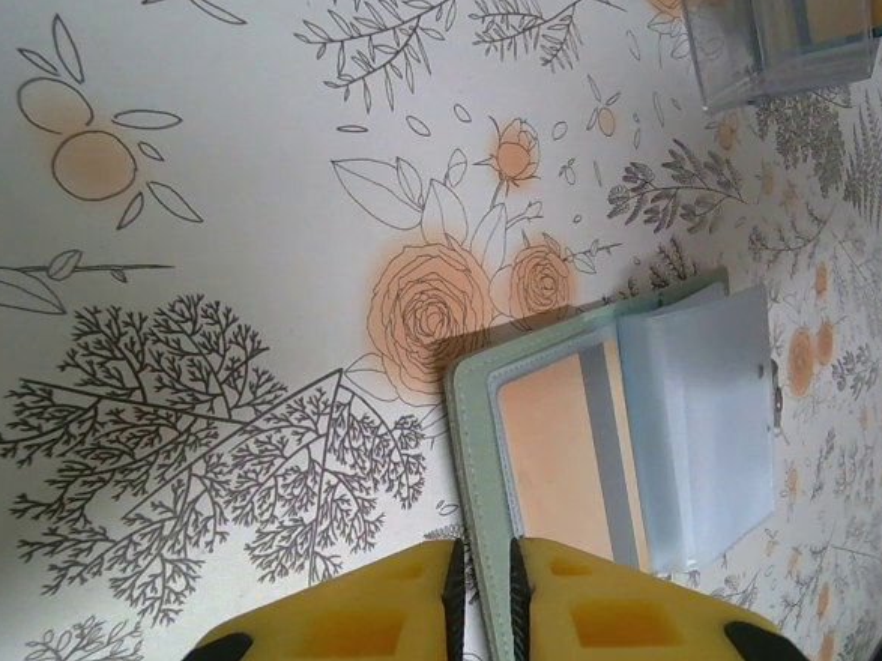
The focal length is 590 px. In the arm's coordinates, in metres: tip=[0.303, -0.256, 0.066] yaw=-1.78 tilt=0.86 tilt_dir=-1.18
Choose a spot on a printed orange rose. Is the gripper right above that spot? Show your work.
Printed orange rose: pixel (430, 314)
Spot straight below the gripper: (329, 503)
Error right in the image: about 0.029 m
Error up in the image: about 0.043 m
Image right, in the arm's axes = (cos(yaw), sin(yaw)) = (cos(-1.78), sin(-1.78)) = (-0.208, -0.978)
Image up, in the arm's axes = (-sin(yaw), cos(yaw)) = (0.978, -0.208)
Move = error right * image right + error up * image up = 0.029 * (-0.208, -0.978) + 0.043 * (0.978, -0.208) = (0.036, -0.037) m
Target = tip + move = (0.303, -0.256) + (0.036, -0.037) = (0.339, -0.293) m
Distance to move = sqrt(0.036^2 + (-0.037)^2) = 0.052 m
Lined up (within 0.02 m)? 0.052 >= 0.02, so no
